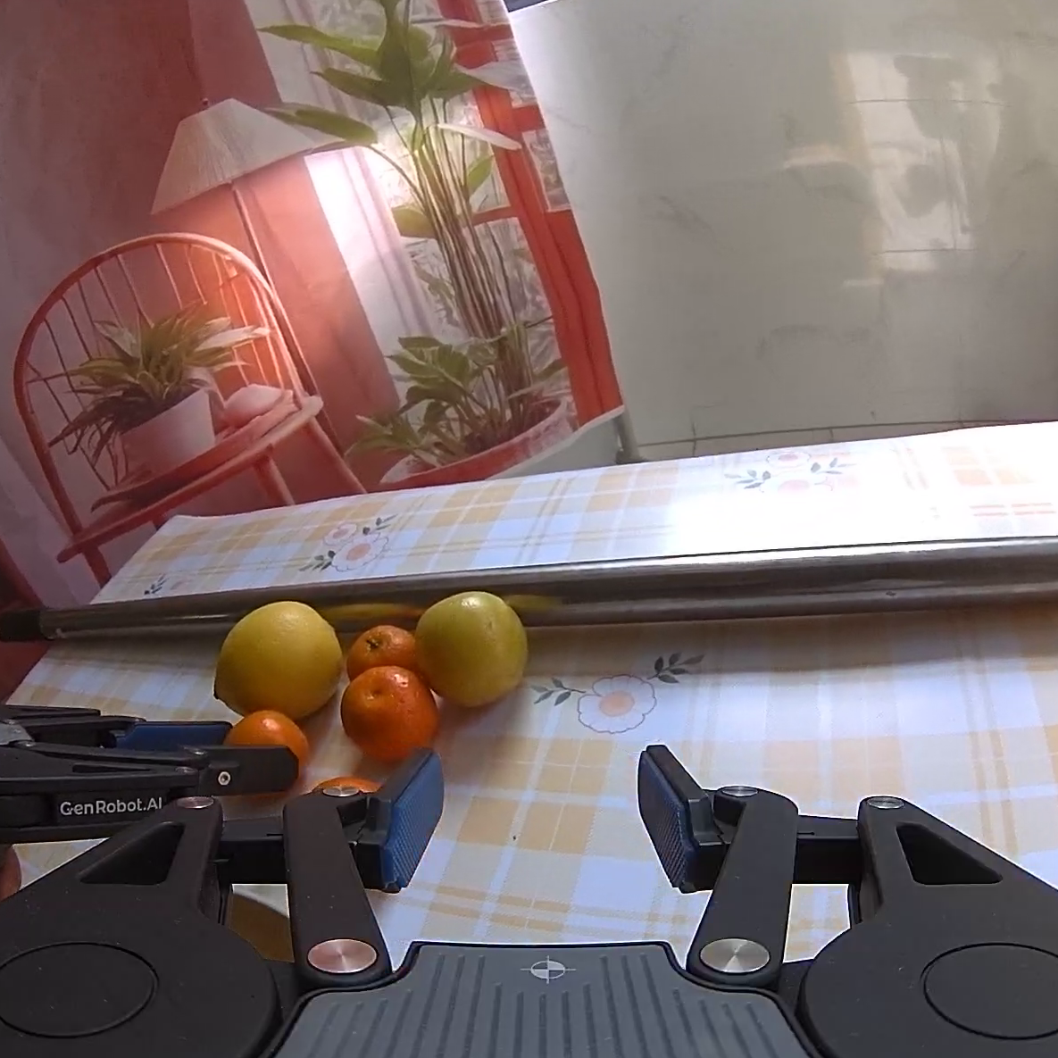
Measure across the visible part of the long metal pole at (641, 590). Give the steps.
True span ≈ 2.7 cm
Opposite edges: (639, 558), (643, 622)
Apparent span = sqrt((643 - 639)^2 + (622 - 558)^2) = 64 px
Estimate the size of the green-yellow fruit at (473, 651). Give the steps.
True span ≈ 4.4 cm
Opposite edges: (446, 598), (497, 698)
Apparent span = sqrt((497 - 446)^2 + (698 - 598)^2) = 112 px
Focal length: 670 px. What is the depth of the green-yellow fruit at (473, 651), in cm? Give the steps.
Distance = focal length * true span / apparent span = 670 * 4.4 / 112 = 26.3 cm
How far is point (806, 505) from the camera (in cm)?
32.0
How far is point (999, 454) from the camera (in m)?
0.30
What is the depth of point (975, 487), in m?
0.29
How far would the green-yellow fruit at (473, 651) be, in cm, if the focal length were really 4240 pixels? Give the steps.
Distance = focal length * true span / apparent span = 4240 * 4.4 / 112 = 166.6 cm
